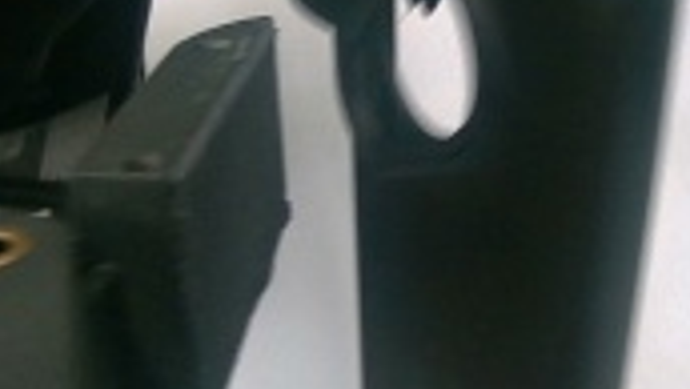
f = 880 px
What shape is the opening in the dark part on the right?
It is a rounded, elongated oval.
The spot near (511, 222) is less than 2.5 inches from camera, true?
no
Is the spot at (651, 90) in front of the spot at (387, 198), as seen from the camera?
yes
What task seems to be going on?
A gripper seems to be positioned near a dark object with an opening, perhaps to handle it, though the exact task is unclear.
Measure how much further back the spot at (491, 370) is relative to the spot at (130, 310).
~2.7 inches
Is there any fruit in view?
No, none.
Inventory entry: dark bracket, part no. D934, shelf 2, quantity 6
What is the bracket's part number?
D934
